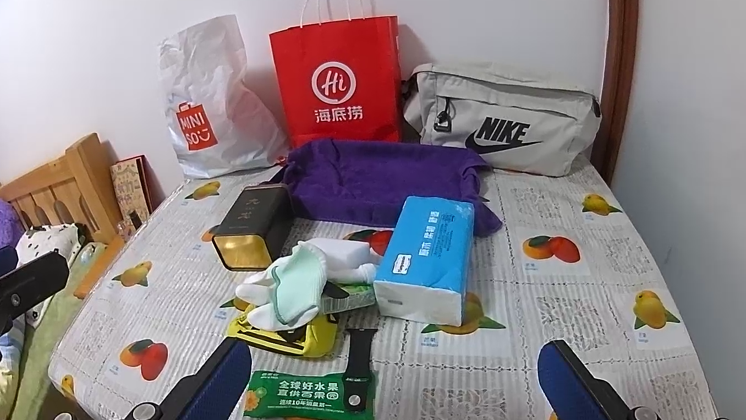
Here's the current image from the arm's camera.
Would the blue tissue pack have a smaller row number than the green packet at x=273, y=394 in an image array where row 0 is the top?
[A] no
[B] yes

B

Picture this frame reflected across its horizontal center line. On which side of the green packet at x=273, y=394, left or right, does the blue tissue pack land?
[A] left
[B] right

B

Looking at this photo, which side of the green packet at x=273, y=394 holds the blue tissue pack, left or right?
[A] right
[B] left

A

